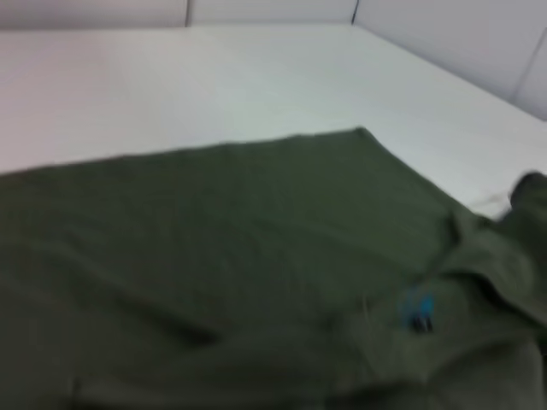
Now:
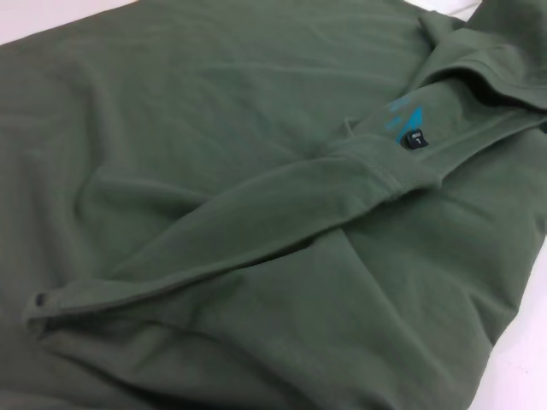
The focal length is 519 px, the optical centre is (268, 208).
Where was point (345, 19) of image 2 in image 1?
[384, 197]
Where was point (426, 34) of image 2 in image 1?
[452, 226]
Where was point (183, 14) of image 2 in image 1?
[245, 170]
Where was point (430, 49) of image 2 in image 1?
[453, 240]
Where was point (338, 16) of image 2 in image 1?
[378, 193]
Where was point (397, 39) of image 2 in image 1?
[428, 226]
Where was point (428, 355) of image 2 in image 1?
out of view
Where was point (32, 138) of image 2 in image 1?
[107, 277]
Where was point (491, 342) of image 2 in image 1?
out of view
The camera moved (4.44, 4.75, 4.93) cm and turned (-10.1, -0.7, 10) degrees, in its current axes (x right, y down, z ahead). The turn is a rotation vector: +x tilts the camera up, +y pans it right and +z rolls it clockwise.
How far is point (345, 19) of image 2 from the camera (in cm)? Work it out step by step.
In image 1: (384, 197)
Lens distortion: small
With the camera's turn undone = (384, 197) rotated by (10.1, 0.7, -10) degrees = (382, 83)
Disparity in y = 83 - 19 = 64 px
Pixels from centre = 83 - 208 = -125 px
Depth = (focal length * move down - pixels from centre * move ahead) / disparity = (519 * 4.75 - (-125) * 4.93) / 64 = (2465.25 - (-616.25)) / 64 = 3081.5 / 64 = 48.1 cm
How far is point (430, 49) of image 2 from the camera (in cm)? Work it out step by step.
In image 1: (453, 240)
Lens distortion: small
With the camera's turn undone = (453, 240) rotated by (10.1, 0.7, -10) degrees = (457, 115)
Disparity in y = 115 - 49 = 66 px
Pixels from centre = 115 - 208 = -93 px
Depth = (focal length * move down - pixels from centre * move ahead) / disparity = (519 * 4.75 - (-93) * 4.93) / 66 = (2465.25 - (-458.49)) / 66 = 2923.74 / 66 = 44.3 cm
